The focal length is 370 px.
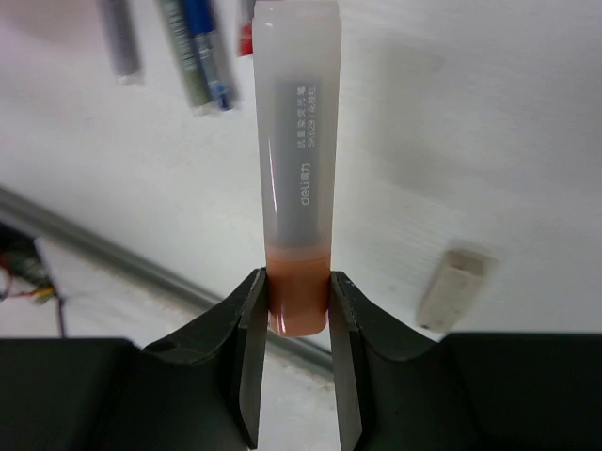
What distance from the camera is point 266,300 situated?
12.7 cm

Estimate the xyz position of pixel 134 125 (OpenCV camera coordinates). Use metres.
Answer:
(-0.101, -0.061, 0.228)

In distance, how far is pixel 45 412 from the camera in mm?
30

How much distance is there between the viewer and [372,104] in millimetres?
163

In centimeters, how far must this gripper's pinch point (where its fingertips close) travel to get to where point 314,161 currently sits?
5.6

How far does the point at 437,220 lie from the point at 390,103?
6.3cm

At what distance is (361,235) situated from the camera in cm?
21.0

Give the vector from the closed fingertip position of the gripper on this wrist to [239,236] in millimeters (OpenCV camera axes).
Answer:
(-40, -12, 104)

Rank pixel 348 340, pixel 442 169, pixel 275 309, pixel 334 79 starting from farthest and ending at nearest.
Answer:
pixel 442 169 > pixel 275 309 > pixel 334 79 > pixel 348 340

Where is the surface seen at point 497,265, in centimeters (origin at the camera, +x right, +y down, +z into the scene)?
(10.1, 2.1, 18.7)

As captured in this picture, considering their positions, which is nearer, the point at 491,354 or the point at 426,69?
the point at 491,354

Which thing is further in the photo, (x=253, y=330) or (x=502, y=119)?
(x=502, y=119)

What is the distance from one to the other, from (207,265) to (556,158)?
9.16 inches

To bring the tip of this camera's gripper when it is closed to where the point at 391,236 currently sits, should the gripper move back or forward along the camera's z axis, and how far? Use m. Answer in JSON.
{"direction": "forward", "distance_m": 0.053}

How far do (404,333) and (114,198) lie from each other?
26.5cm

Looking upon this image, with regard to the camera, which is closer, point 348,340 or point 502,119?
point 348,340

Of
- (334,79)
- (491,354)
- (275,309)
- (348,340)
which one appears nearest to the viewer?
(491,354)

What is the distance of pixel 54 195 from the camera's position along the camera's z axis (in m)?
0.320

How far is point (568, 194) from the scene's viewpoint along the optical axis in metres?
0.152

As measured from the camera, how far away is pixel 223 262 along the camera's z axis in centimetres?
27.9

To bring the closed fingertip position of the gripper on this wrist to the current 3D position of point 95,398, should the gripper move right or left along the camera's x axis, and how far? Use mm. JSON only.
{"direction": "left", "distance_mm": 17}

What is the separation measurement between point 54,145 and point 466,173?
0.282m

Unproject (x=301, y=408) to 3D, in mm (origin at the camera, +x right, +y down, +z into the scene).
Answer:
(4, 186, 372)

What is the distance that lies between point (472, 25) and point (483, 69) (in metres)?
0.016

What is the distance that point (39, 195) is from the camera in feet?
1.084

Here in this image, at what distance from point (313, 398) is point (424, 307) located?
192 millimetres

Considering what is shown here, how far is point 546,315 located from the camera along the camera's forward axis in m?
0.193
